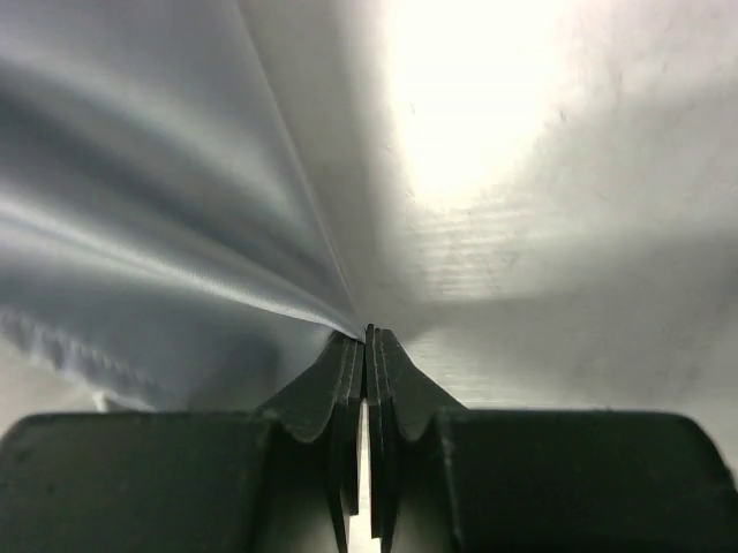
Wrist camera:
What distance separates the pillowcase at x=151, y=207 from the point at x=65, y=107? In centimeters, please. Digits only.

3.5

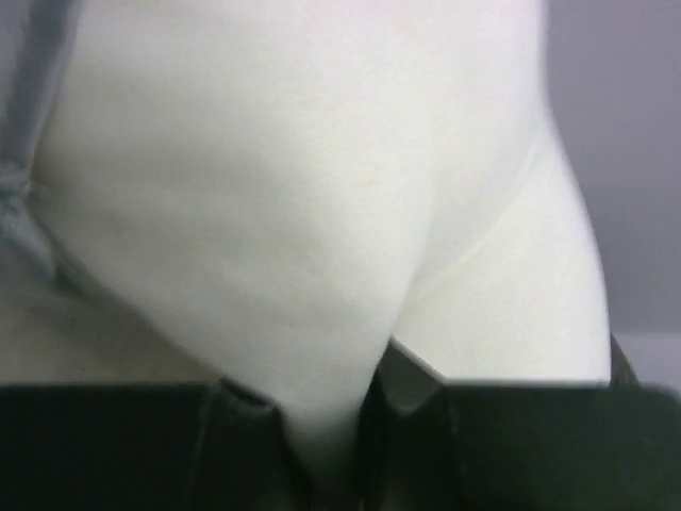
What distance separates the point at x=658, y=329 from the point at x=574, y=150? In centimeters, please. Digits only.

40.2

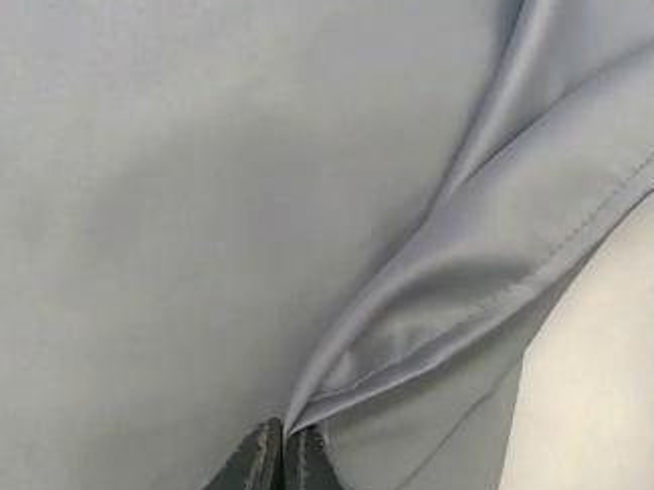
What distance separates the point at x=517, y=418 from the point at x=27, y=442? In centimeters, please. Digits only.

13.6

